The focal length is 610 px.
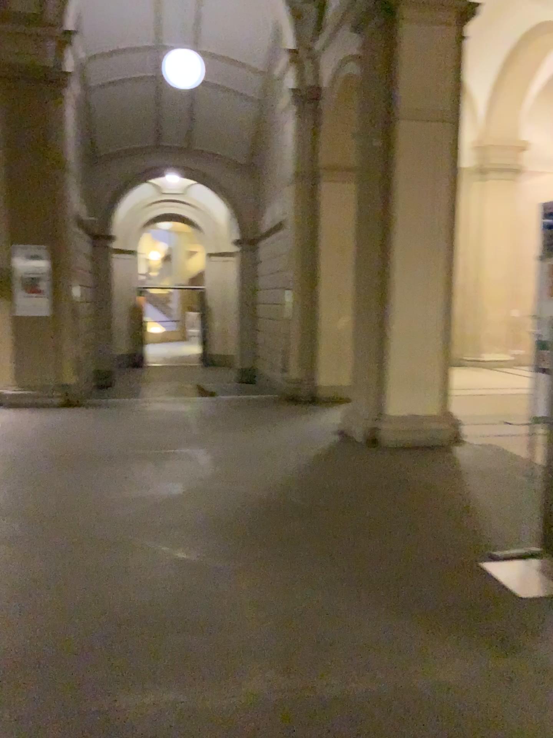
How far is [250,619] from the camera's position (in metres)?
2.70

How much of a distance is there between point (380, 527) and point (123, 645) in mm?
1841

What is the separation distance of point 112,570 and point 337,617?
3.89 feet

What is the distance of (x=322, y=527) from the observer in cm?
382

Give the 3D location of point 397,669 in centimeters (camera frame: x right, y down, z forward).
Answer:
(47, 118, 237)

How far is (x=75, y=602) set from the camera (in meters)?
2.83

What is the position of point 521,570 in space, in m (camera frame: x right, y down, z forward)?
(1.22, 1.04, 3.06)

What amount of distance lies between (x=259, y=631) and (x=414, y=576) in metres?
0.96

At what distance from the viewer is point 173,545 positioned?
351cm

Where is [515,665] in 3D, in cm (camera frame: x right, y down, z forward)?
(94, 119, 240)

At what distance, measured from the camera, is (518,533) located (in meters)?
3.77

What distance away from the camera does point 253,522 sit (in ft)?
12.8

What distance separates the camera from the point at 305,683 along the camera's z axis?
2.27 m

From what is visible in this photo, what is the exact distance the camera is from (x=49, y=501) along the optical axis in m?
4.20

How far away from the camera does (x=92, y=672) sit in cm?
232
